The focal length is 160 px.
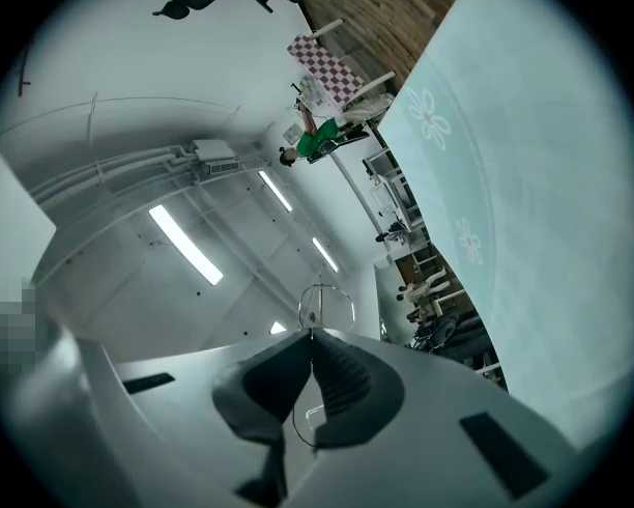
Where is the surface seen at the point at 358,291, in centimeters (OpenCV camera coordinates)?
(131.3, 118.1, 473.8)

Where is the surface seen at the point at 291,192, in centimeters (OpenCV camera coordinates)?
(-79.0, -194.1, 468.2)

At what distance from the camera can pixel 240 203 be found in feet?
10.95

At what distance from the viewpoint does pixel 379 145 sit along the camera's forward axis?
347.2 cm

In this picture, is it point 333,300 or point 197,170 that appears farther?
point 333,300

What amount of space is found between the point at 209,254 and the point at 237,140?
3.23 metres

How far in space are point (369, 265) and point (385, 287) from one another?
95.2 cm

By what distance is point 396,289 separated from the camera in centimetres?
495.3

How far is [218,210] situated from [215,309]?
1821 millimetres

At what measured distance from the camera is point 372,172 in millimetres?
3408

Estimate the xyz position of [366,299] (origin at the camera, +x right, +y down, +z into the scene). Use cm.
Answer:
(142.6, 130.2, 433.5)

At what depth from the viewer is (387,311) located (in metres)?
5.06

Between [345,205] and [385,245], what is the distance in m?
1.86

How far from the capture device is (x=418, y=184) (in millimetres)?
617

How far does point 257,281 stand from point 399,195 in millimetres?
2966

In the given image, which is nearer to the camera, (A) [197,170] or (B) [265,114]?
(A) [197,170]

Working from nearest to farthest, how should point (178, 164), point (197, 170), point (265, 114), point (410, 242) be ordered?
point (178, 164) → point (197, 170) → point (265, 114) → point (410, 242)

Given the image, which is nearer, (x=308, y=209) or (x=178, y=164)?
(x=178, y=164)

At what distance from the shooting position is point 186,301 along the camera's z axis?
1932mm

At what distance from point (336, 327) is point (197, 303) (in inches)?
136.99

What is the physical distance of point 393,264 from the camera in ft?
16.65

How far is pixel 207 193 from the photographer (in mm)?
2536

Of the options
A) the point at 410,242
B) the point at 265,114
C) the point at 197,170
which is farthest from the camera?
the point at 410,242
